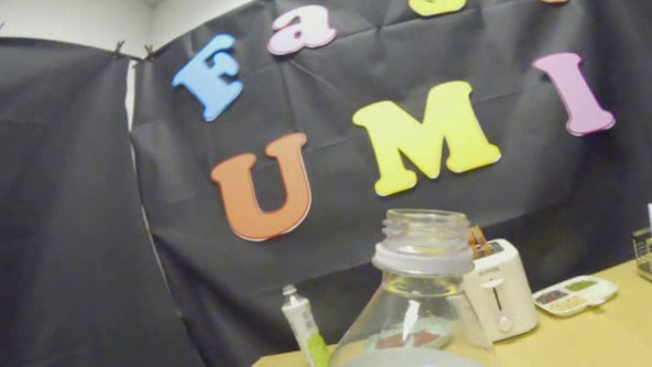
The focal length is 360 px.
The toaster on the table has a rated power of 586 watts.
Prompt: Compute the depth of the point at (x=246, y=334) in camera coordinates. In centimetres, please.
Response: 92.9

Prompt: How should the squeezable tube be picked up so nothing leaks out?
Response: Grip it gently, without squeezing.

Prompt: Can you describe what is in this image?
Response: A clear open-topped bottle stands in front of a table holding a tube, a toaster and a divided tray, with colourful letters on a black backdrop behind.

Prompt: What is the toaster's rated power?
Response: 586 watts.

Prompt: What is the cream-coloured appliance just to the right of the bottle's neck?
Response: A toaster.

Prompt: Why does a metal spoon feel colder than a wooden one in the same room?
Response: Metal conducts heat away from your hand faster than wood does.

